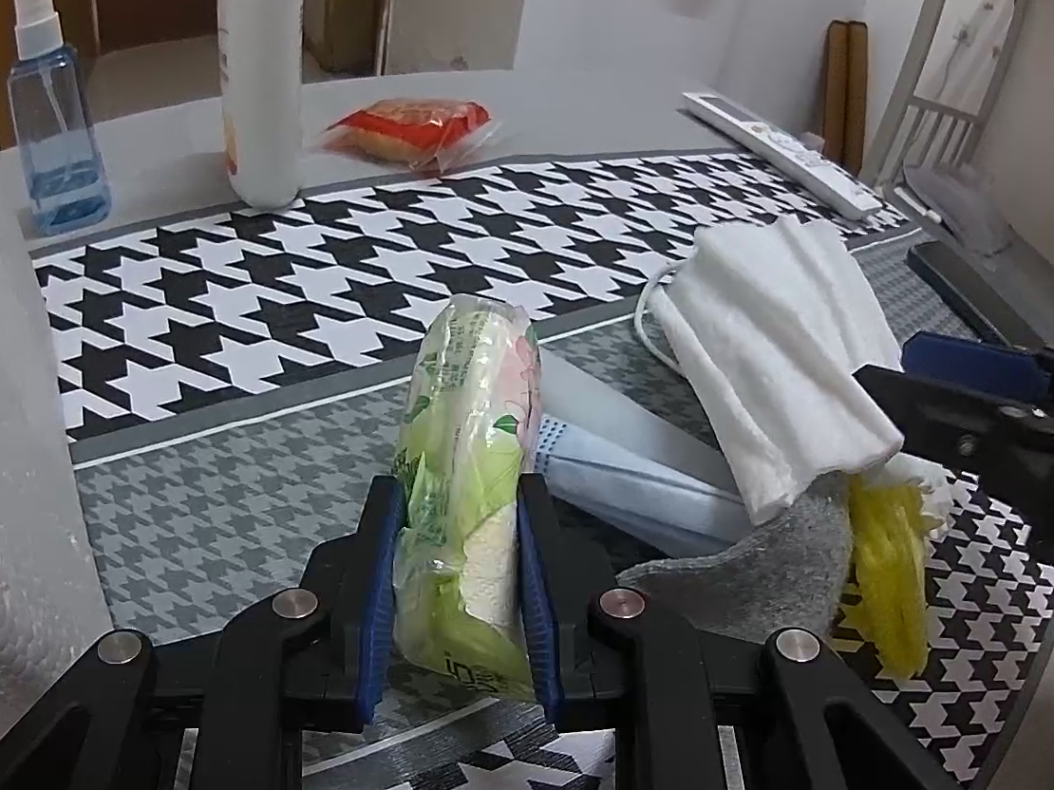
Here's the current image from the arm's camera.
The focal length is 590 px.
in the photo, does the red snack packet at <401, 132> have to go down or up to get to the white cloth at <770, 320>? down
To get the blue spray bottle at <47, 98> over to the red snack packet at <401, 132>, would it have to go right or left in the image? right
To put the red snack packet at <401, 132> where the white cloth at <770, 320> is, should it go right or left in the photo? right
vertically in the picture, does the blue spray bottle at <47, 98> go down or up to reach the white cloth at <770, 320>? down
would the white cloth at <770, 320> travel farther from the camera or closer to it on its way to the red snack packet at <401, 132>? farther
